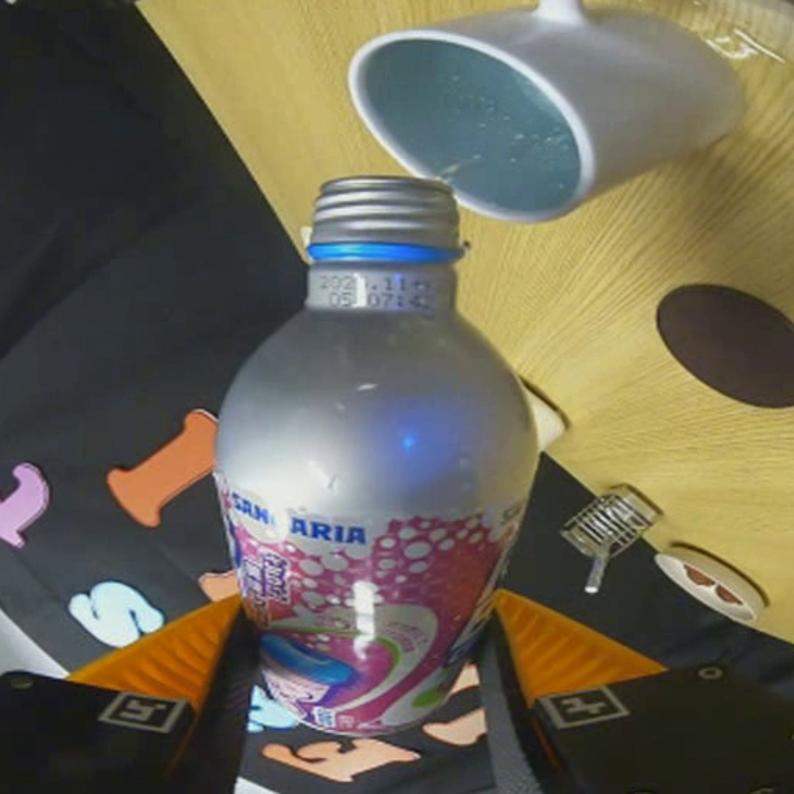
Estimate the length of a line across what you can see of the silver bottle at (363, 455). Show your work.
Actual size ≈ 5.8 cm
Edges: (219, 488), (531, 418)
Apparent size = √((531 − 219)² + (488 − 418)²) = 320 px
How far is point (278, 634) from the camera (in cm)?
10.4
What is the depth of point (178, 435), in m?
0.849
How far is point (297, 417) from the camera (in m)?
0.081
